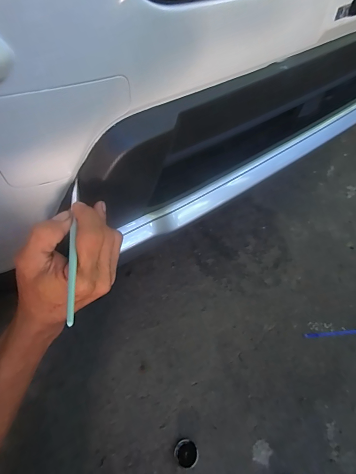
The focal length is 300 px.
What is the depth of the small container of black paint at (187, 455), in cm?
53.3
